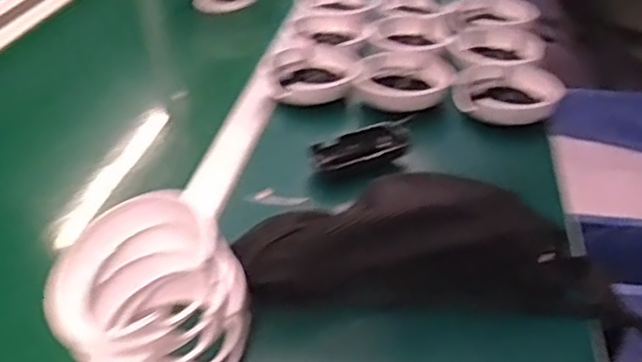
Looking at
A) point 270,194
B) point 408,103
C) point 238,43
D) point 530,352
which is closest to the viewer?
point 530,352

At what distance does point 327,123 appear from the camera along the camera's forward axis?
2.724 feet

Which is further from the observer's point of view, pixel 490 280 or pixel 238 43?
pixel 238 43

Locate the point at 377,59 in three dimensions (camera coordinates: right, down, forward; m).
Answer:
(0.076, -0.164, 0.875)

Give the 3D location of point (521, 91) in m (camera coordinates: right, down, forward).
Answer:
(0.258, -0.115, 0.827)

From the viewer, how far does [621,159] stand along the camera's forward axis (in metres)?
1.26

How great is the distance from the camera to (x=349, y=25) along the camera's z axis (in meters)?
0.96

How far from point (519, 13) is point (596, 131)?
428 millimetres

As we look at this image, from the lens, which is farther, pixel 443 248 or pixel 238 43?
pixel 238 43

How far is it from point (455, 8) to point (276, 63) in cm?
34.9

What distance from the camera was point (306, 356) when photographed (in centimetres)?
49.4

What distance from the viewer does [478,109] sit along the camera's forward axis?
771 mm

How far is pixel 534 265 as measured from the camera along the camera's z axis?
0.52 meters

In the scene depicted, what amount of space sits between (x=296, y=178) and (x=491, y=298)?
0.27 metres

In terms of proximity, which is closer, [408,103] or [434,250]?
[434,250]

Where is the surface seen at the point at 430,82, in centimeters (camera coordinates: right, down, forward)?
(14.2, -12.8, 83.7)

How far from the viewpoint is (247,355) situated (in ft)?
1.63

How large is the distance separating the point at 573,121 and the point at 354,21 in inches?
23.92

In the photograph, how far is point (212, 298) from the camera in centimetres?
44.3

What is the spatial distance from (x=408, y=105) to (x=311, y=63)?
158 mm

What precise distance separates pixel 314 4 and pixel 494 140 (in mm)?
419

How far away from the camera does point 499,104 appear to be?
0.75 m

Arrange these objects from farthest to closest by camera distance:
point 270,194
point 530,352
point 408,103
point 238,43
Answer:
point 238,43 > point 408,103 > point 270,194 > point 530,352
